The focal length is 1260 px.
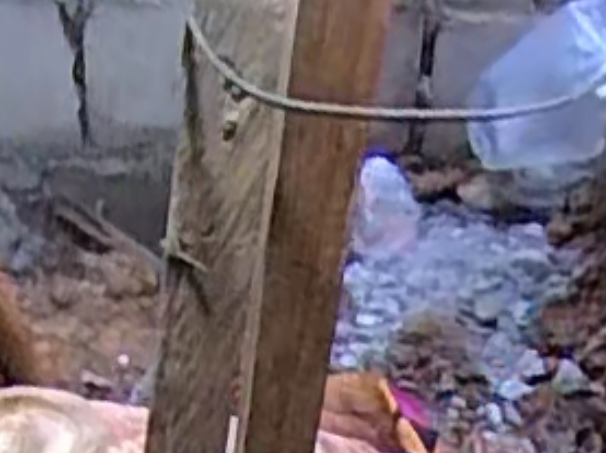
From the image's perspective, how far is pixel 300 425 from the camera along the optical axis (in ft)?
2.132

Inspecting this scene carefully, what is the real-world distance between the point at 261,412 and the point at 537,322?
729 mm

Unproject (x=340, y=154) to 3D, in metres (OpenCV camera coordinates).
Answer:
(0.016, -0.031, 0.557)

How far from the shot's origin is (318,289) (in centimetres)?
60.2

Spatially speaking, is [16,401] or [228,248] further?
[16,401]

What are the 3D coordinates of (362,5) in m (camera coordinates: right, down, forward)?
(0.025, -0.092, 0.533)

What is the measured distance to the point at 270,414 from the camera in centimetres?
63.9

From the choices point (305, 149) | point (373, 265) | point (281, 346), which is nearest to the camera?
point (305, 149)

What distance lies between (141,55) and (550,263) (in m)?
0.522

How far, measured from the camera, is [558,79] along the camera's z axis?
140.3 cm

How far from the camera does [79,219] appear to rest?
5.215 feet

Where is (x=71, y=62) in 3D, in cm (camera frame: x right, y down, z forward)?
(-27.3, -19.2, 150.3)

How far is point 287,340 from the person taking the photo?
61.3 centimetres

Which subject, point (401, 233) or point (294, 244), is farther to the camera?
point (401, 233)

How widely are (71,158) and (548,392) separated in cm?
66.7

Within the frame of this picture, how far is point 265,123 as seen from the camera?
1.974 feet

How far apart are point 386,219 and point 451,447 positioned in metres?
0.354

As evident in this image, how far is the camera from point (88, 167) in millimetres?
1566

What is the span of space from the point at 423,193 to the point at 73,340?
48.0 centimetres

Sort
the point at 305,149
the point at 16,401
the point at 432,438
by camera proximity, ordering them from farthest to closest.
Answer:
the point at 432,438, the point at 16,401, the point at 305,149

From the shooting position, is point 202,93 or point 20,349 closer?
point 202,93

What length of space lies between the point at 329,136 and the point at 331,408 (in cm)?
70.6

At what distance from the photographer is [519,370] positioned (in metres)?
1.276
